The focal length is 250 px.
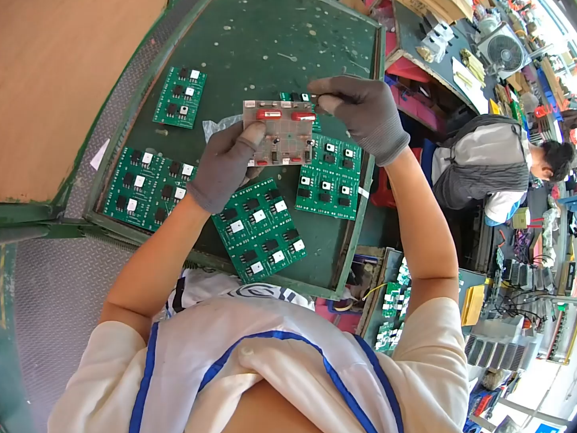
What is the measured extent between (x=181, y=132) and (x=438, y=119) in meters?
1.560

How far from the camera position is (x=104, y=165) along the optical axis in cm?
36.5

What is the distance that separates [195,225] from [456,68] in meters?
1.640

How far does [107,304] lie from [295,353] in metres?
0.253

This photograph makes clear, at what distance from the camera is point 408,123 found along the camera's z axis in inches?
53.50

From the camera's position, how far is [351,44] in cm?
56.1

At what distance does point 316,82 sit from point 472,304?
1160mm

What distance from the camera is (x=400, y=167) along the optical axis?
0.262 meters

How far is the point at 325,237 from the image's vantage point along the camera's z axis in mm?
504

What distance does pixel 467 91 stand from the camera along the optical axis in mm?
981

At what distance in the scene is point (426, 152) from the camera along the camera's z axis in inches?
44.91

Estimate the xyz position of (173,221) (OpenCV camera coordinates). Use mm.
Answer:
(-139, 7, 277)

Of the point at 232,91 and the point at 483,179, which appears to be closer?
the point at 232,91

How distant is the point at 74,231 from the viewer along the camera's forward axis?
0.338m

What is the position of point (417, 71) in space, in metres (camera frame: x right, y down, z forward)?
(0.850, -0.891, 1.211)

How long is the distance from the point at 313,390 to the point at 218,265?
294mm

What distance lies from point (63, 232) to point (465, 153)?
1392mm

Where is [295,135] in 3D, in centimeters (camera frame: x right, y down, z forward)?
(1.0, -10.1, 29.9)

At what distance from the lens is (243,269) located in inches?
16.57

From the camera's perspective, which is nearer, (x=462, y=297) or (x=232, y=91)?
(x=232, y=91)
